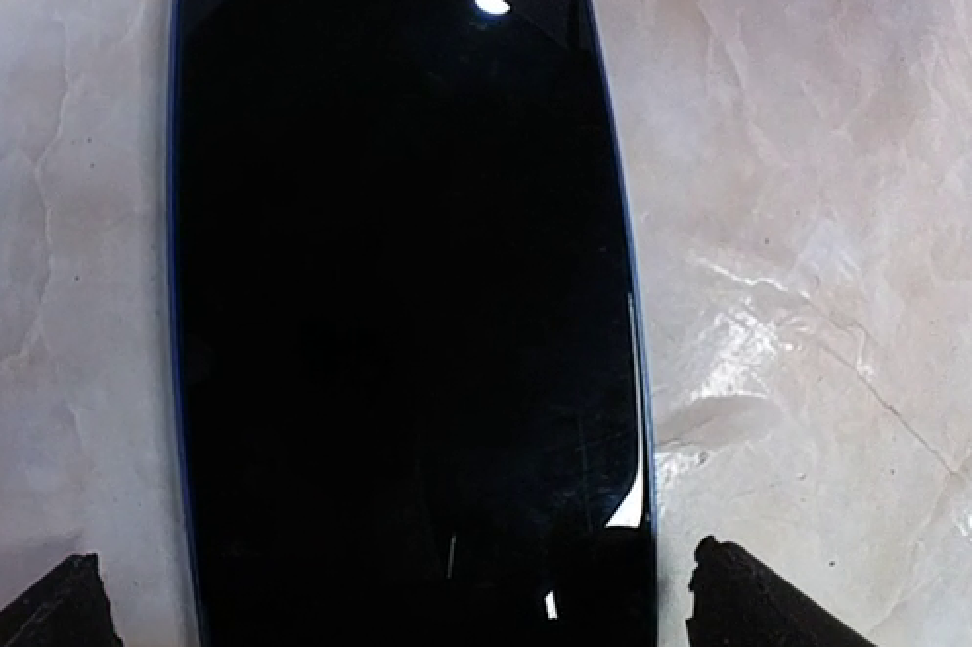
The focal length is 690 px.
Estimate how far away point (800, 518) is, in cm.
10.6
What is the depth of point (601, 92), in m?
0.108
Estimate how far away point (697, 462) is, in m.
0.107
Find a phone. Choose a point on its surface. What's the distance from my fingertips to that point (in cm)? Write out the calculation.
Where the fingertips would meet: at (401, 596), depth ≈ 9.4 cm
Phone: at (411, 356), depth ≈ 9.9 cm
Forward = object depth - fingertip depth = 9.9 - 9.4 = 0.5 cm
Right of the fingertips ≈ 0.1 cm
Down from the fingertips ≈ -3.6 cm
Straight-line distance = √(forward² + right² + down²) = √(0.5² + 0.1² + (-3.6)²) = 3.6 cm
